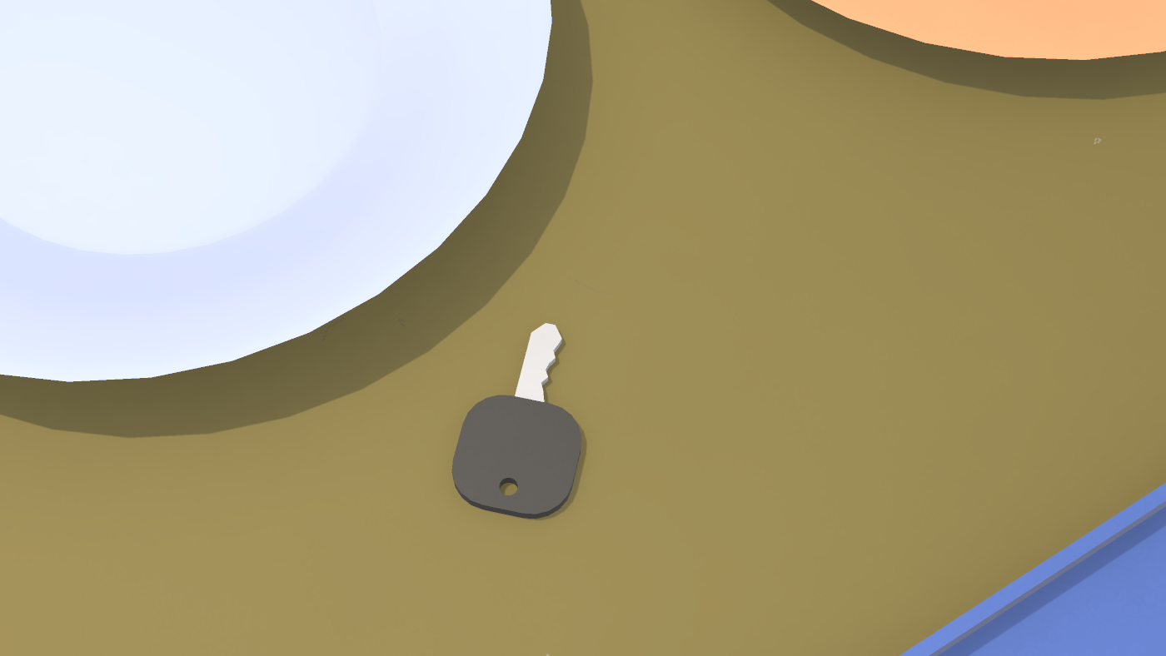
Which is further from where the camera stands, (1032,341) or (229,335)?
(1032,341)

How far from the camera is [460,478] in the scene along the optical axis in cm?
33.5

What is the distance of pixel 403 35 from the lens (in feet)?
1.26

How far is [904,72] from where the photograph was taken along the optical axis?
0.39 metres

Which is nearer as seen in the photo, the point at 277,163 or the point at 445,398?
the point at 445,398

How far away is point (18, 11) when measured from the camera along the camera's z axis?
1.274ft

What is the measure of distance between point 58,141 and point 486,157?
0.341ft

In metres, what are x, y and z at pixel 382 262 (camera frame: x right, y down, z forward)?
(-0.043, -0.014, 0.337)

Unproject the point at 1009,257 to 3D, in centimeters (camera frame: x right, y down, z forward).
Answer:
(9.8, -1.6, 36.5)

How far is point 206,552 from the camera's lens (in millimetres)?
329

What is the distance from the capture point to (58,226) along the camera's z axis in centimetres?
36.0

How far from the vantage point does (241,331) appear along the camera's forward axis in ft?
1.08

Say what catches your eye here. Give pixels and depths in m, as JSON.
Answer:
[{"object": "key", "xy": [520, 443], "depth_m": 0.339}]

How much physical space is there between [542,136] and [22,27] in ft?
0.43

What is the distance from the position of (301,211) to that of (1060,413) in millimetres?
175

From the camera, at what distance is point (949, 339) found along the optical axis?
35.5 cm
